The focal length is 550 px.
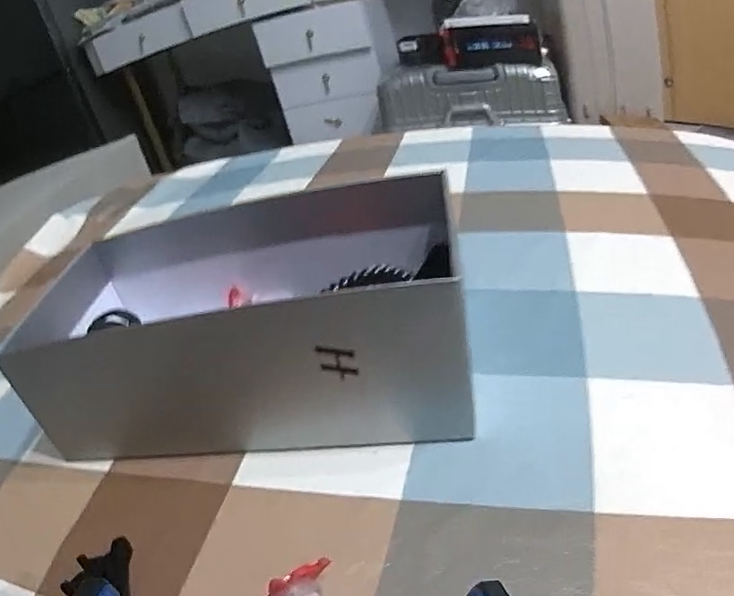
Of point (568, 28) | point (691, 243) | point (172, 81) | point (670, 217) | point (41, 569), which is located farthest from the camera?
point (172, 81)

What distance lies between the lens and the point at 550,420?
7.47 inches

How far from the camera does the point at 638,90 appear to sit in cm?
139.3

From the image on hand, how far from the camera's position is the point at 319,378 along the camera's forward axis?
0.18 meters

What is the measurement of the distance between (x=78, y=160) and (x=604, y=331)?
0.66 meters

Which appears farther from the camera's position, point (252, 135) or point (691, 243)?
point (252, 135)

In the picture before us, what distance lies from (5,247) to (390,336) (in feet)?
1.59

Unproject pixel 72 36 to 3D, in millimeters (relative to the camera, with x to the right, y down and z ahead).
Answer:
(-1011, -1047, 1684)

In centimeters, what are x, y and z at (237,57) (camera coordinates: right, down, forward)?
(-47.0, -98.3, 202.3)

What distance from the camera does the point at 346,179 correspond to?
0.44 meters

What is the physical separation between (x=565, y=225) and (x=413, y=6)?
1.79 metres

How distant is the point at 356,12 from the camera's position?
1.51 meters

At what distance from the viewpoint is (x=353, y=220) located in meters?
0.25

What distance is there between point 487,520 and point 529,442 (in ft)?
0.12

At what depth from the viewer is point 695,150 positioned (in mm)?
407

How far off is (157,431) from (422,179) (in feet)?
0.50

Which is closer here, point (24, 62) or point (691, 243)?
point (691, 243)

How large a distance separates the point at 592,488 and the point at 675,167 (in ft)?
1.05

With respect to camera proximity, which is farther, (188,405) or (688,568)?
(188,405)

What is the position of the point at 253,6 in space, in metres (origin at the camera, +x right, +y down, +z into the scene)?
(-0.304, -0.914, 1.506)

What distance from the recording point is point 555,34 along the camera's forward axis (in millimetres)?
1460

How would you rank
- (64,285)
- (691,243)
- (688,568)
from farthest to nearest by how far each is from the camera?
(691,243) > (64,285) > (688,568)

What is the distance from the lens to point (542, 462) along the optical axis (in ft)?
0.57
